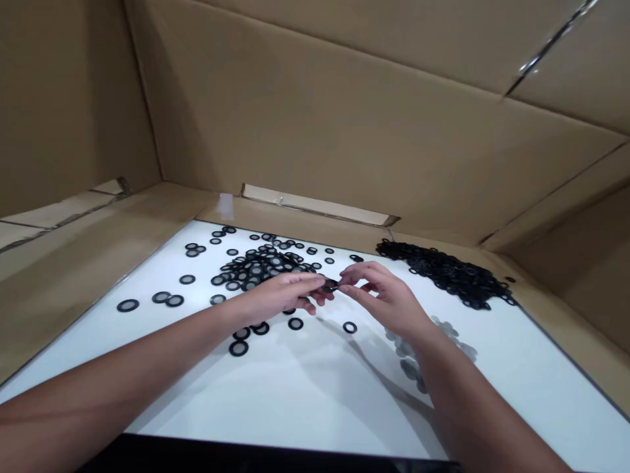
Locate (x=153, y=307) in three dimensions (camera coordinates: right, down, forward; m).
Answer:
(-0.236, 0.138, 0.290)

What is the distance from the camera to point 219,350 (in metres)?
0.265

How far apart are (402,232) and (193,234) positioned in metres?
0.611

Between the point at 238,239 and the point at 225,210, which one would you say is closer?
the point at 238,239

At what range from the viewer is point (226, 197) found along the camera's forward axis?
1.917 feet

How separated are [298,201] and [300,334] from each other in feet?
1.763

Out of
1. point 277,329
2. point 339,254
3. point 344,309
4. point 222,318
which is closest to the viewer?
point 222,318

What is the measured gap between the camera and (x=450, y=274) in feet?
1.711

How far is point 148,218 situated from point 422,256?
0.681 meters

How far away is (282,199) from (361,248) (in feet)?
1.130

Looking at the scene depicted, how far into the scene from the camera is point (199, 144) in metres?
0.543

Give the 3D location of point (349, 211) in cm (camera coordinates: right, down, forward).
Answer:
(11.8, -11.3, 72.4)

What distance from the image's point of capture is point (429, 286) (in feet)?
1.646

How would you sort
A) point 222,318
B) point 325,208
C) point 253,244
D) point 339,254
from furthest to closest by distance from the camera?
point 325,208
point 339,254
point 253,244
point 222,318

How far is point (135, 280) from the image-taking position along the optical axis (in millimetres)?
318

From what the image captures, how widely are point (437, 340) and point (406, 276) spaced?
12.41 inches

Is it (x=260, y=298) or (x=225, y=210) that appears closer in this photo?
(x=260, y=298)

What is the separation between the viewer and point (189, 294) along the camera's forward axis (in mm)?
323

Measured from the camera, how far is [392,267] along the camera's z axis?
0.533 meters

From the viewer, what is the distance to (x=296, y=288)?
0.256 meters

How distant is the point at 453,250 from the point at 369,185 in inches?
15.78

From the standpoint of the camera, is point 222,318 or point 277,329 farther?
point 277,329

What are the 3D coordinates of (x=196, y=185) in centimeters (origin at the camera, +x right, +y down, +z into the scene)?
(-35.3, -20.0, 60.8)
